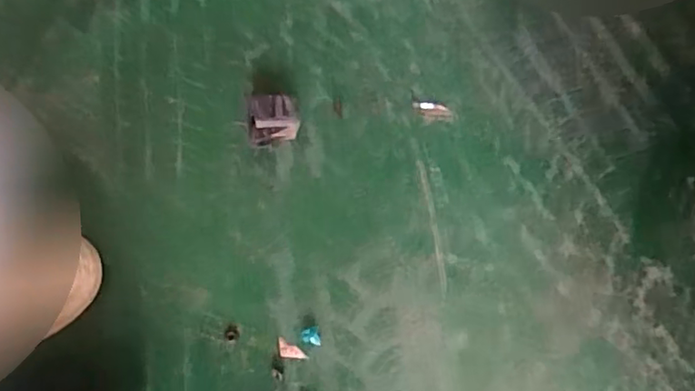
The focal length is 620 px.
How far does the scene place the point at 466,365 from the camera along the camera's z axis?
581 mm

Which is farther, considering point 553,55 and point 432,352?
point 553,55

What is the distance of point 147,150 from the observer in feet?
2.168

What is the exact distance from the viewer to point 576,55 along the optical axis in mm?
717

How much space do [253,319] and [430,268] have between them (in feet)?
0.592

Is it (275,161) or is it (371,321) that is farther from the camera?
(275,161)

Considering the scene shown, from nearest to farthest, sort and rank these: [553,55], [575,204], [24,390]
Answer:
[24,390]
[575,204]
[553,55]

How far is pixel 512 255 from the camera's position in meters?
0.627

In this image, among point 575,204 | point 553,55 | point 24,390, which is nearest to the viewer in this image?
point 24,390

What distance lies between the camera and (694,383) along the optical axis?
57.9 centimetres

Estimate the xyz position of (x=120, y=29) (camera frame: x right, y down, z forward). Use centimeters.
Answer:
(-26.6, -19.4, 72.0)

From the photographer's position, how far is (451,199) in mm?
650

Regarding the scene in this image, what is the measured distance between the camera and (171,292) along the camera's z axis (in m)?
0.596

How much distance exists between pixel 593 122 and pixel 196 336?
0.481 metres

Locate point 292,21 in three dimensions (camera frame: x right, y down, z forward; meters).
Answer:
(-0.066, -0.206, 0.729)

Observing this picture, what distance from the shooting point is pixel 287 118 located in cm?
64.0

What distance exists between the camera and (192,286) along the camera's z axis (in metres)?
0.600

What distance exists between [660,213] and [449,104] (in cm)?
24.8

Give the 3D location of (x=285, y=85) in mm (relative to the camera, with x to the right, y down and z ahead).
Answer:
(-70, -125, 699)

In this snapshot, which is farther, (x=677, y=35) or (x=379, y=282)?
(x=677, y=35)

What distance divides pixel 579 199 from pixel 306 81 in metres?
0.324

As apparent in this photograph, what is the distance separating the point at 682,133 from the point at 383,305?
0.389 meters

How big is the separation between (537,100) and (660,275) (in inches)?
8.90
